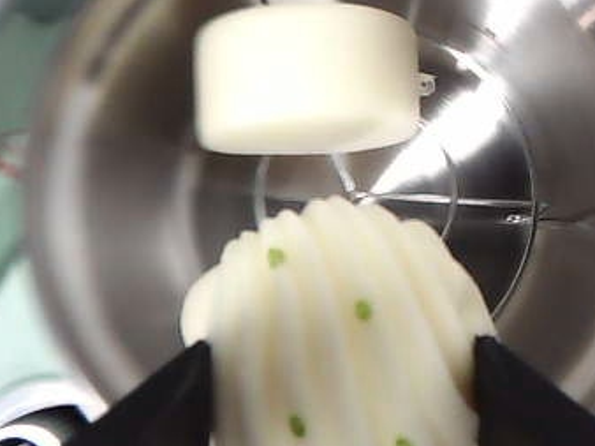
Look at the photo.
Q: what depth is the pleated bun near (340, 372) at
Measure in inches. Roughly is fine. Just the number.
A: 4
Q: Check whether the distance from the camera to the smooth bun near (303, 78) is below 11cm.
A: No.
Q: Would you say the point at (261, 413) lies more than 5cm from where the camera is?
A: Yes.
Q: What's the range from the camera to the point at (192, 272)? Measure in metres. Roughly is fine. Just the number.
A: 0.24
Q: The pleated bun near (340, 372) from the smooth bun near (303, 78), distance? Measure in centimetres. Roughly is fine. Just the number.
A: 10
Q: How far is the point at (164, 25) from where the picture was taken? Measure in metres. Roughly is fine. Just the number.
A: 0.21
